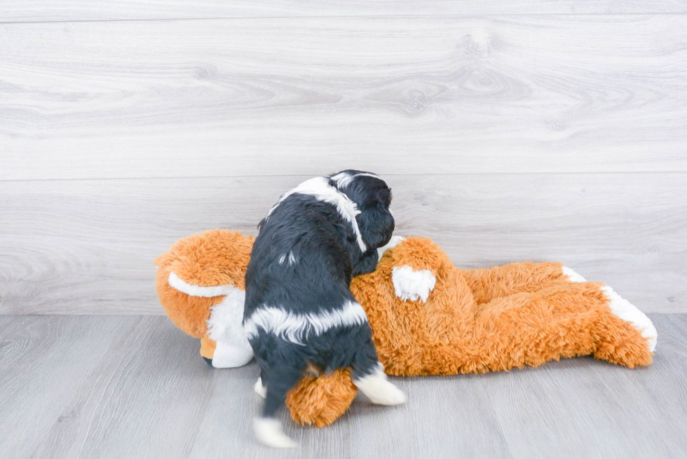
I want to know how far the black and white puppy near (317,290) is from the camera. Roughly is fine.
75 centimeters.
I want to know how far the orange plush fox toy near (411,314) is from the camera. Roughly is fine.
85 centimeters.
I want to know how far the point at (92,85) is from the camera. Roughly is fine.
97 centimeters.
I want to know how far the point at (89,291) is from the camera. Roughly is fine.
107 centimeters.
